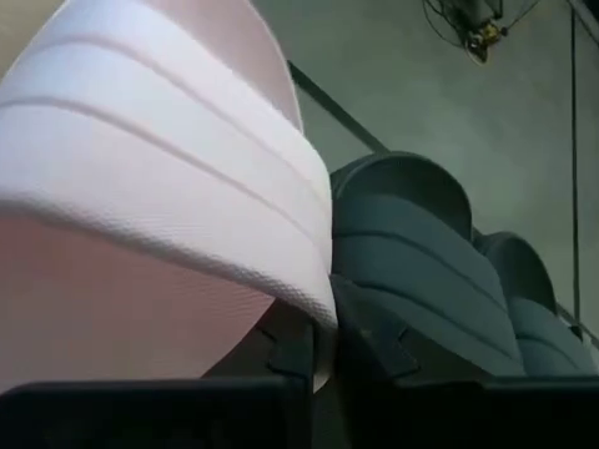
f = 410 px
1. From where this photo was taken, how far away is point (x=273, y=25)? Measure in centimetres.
163.9 cm
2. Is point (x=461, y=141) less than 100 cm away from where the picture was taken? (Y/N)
N
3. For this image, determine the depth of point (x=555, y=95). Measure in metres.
3.092 m
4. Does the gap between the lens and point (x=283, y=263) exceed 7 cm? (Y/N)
Y
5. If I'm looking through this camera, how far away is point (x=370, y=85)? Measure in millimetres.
1880 mm
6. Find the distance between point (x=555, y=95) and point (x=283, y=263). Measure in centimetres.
370.9 cm
